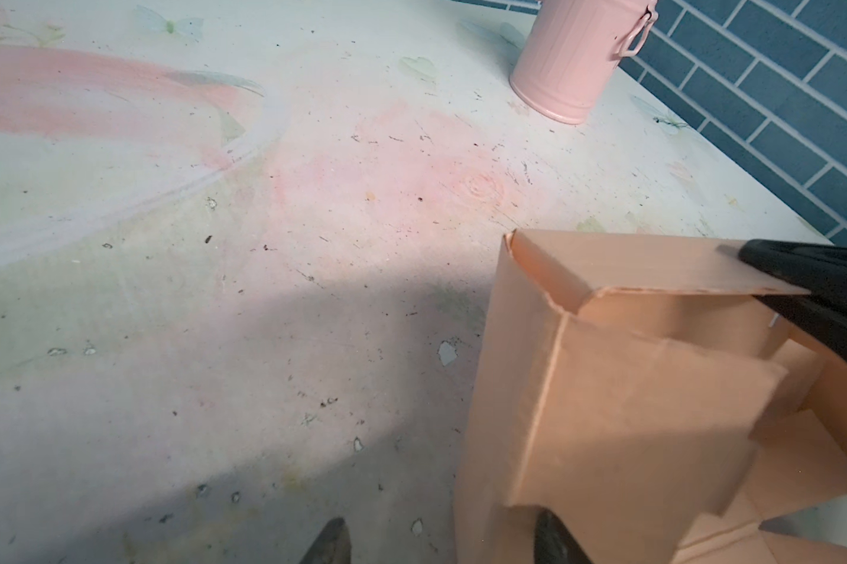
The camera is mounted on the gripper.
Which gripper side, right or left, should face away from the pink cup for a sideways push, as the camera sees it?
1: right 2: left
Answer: 2
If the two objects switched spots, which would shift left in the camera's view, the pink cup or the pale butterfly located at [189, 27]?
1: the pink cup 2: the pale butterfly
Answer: 1
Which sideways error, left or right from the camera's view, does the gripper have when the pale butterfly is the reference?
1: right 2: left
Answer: 1
